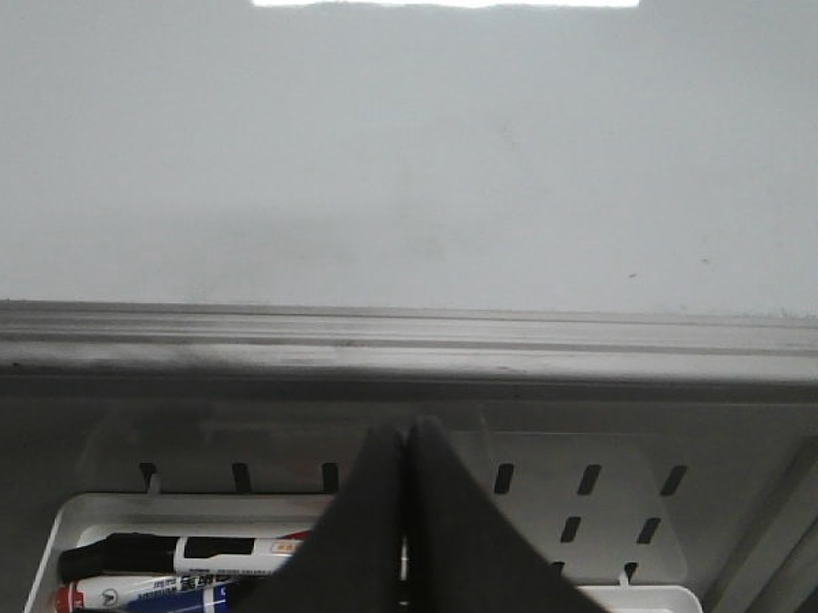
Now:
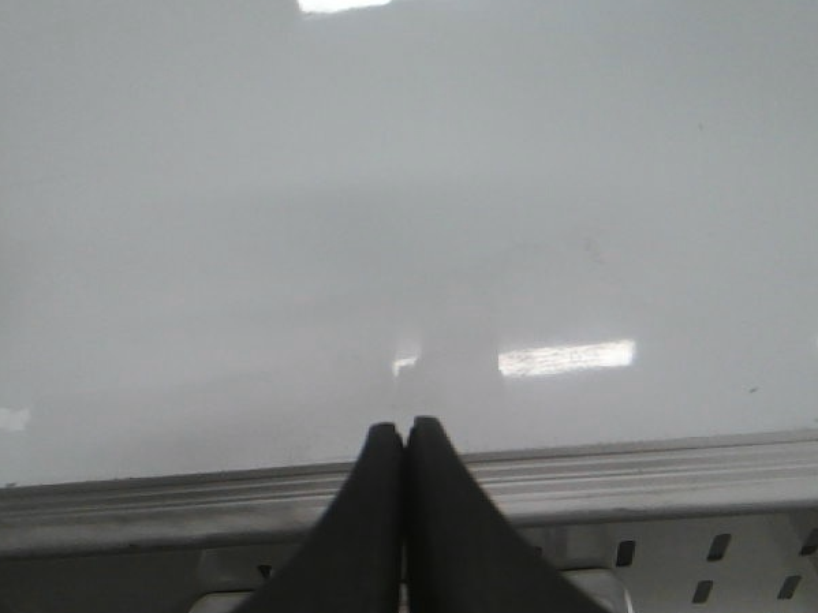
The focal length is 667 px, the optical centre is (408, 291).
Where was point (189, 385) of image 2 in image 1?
[95, 220]
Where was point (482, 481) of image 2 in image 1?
[381, 333]
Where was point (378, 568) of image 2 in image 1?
on the gripper
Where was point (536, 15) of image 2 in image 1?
out of view
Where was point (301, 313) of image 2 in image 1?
[220, 161]
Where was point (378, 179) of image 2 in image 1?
[314, 41]
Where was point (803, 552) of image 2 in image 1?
[664, 492]
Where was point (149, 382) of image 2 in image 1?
[53, 212]
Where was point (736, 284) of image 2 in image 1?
[628, 180]
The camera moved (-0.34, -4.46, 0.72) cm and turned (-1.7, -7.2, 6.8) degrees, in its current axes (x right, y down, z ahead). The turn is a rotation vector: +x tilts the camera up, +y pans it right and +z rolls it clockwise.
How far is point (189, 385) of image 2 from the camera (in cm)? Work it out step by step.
In image 1: (95, 220)
Lens distortion: small
Corrected for the turn = (95, 220) rotated by (1.7, 7.2, -6.8) degrees = (184, 235)
Shift in y = 235 − 385 = -150 px
Pixels from centre = 235 − 291 = -56 px
Depth = (focal length × move down − pixels from centre × move ahead) / shift = (667 × (-4.46) − (-56) × 0.72) / (-150) = (-2974.82 − (-40.32)) / (-150) = -2934.5 / (-150) = 19.6 cm
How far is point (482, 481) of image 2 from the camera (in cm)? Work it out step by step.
In image 1: (381, 333)
Lens distortion: small
Corrected for the turn = (381, 333) rotated by (1.7, 7.2, -6.8) degrees = (469, 311)
Shift in y = 311 − 481 = -170 px
Pixels from centre = 311 − 291 = 20 px
Depth = (focal length × move down − pixels from centre × move ahead) / shift = (667 × (-4.46) − 20 × 0.72) / (-170) = (-2974.82 − 14.4) / (-170) = -2989.22 / (-170) = 17.6 cm
